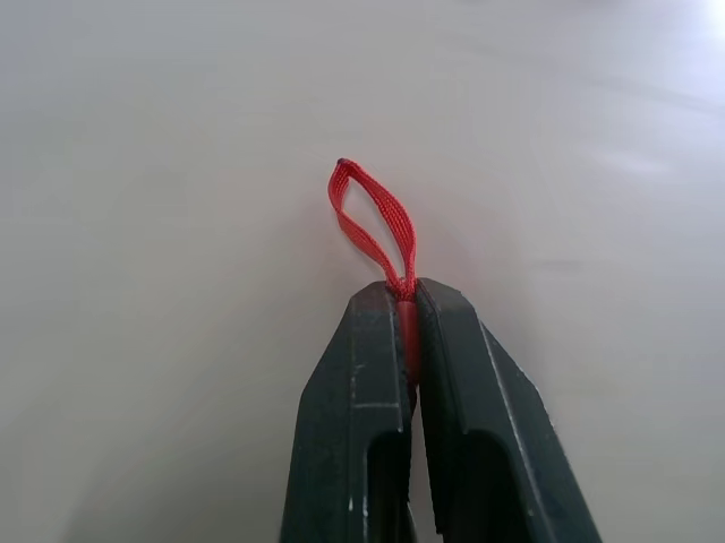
depth at the surface at [460, 376]: 65 mm.
viewer distance to the surface at [316, 388]: 66 mm.
depth of the surface at [474, 342]: 71 mm.
